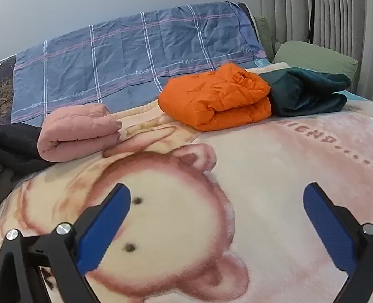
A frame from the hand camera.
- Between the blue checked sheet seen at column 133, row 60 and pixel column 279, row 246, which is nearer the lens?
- Pixel column 279, row 246.
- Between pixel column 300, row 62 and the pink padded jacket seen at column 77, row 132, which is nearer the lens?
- The pink padded jacket seen at column 77, row 132.
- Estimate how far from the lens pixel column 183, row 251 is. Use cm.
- 23.3 centimeters.
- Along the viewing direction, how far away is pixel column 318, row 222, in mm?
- 86 millimeters.
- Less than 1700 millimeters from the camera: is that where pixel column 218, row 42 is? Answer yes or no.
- Yes.
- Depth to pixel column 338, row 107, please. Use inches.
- 18.8 inches.
